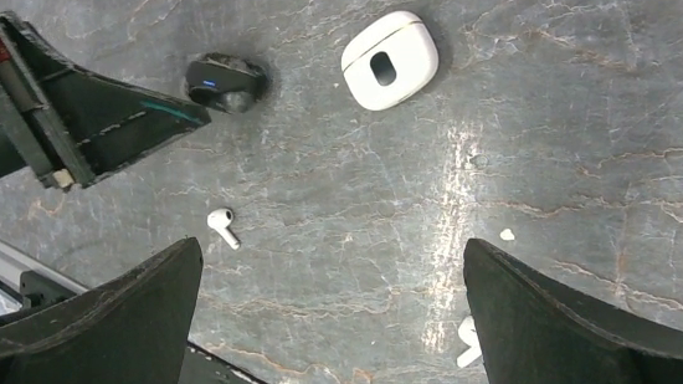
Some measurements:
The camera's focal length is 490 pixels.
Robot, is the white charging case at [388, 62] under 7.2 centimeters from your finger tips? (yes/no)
No
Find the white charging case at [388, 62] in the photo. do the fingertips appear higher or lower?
Lower
